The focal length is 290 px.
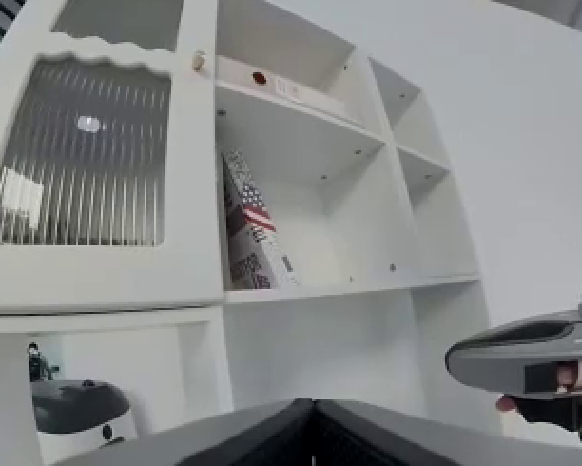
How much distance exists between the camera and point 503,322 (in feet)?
2.052

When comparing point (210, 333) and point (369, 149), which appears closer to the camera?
point (210, 333)

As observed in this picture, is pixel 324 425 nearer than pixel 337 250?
Yes

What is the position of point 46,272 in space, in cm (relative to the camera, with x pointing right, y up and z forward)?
(-22.6, -3.1, 22.0)

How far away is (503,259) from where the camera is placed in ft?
2.146

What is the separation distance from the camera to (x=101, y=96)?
304mm

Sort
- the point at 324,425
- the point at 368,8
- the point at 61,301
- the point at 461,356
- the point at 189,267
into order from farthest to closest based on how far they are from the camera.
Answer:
1. the point at 368,8
2. the point at 189,267
3. the point at 61,301
4. the point at 461,356
5. the point at 324,425

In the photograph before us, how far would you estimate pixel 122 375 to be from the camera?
1.037 metres

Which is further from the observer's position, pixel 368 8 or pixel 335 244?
pixel 368 8

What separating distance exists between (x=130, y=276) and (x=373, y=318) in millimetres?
802

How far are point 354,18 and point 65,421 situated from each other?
200.5 centimetres

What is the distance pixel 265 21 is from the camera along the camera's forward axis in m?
0.606

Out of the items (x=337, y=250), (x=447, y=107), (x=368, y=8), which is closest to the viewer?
(x=337, y=250)

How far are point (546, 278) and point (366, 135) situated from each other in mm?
572

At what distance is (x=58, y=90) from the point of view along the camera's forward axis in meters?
0.275

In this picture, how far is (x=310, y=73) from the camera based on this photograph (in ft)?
2.526

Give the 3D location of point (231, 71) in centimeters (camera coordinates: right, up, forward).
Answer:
(-9.7, 26.1, 43.4)

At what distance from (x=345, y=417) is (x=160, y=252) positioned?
0.254 meters

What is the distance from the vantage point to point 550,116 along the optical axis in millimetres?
640

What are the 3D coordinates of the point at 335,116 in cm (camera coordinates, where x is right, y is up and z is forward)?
(8.5, 22.7, 54.0)

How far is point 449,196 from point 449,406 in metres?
0.630

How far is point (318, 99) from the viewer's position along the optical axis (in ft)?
1.729

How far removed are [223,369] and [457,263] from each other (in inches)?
27.50
